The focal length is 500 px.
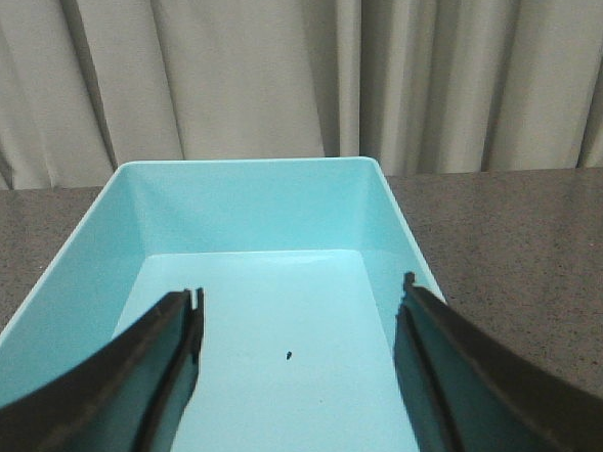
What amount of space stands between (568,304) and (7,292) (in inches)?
19.83

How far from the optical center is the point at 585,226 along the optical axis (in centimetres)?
57.0

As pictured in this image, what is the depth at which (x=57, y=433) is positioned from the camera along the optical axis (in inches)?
2.52

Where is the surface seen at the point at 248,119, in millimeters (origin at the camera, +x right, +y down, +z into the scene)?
(-68, -137, 636)

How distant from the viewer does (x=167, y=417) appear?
0.318 ft

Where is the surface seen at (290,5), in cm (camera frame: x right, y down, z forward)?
(-1.3, -25.4, 57.0)

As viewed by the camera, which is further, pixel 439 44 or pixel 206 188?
pixel 439 44

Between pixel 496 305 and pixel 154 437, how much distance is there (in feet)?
1.347

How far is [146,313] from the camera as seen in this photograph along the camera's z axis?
0.335 feet

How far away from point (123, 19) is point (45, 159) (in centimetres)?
21.4

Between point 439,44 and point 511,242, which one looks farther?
point 439,44

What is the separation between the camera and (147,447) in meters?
0.089

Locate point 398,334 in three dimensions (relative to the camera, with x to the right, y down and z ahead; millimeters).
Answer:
(23, 25, 119)

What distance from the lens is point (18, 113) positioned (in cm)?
60.8

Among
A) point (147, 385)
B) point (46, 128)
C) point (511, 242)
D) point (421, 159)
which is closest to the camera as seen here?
point (147, 385)

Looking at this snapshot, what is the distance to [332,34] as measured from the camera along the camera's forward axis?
0.612 meters

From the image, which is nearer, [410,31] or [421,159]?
[410,31]

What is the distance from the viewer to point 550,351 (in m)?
0.401

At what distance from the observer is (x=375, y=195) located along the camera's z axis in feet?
1.480

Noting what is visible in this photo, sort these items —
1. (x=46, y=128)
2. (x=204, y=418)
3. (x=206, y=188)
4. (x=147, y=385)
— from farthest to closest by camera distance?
(x=46, y=128) > (x=206, y=188) > (x=204, y=418) > (x=147, y=385)

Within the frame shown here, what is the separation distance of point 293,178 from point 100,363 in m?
0.402

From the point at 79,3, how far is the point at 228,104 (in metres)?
0.197

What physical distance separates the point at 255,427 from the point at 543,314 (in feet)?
0.863
